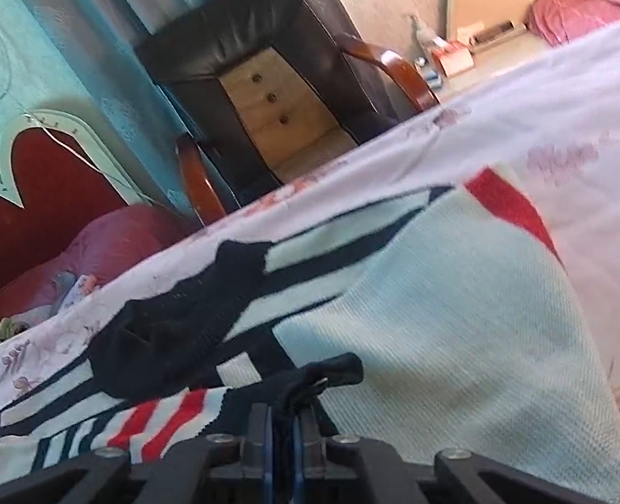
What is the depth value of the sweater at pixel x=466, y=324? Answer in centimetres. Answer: The camera is 19.9 centimetres from the sweater at pixel x=466, y=324.
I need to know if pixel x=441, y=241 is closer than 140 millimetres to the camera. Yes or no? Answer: no
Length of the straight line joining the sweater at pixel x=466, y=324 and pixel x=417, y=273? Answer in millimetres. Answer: Looks like 42 millimetres.
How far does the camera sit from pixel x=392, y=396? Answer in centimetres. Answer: 19.6 centimetres or so.
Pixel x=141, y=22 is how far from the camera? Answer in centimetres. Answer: Depth: 127.6 centimetres.
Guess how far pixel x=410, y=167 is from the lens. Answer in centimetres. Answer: I'd say 33.0 centimetres.
